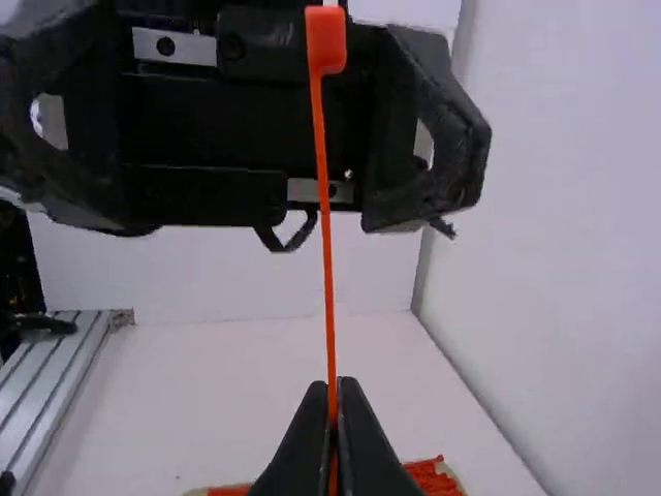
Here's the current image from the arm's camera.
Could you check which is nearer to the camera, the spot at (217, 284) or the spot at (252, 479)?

the spot at (252, 479)

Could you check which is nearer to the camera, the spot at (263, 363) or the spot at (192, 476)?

the spot at (192, 476)

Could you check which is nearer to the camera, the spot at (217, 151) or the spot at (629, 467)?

the spot at (217, 151)

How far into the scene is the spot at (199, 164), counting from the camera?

about 14.0 cm

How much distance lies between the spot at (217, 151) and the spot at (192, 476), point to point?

about 53.0 cm

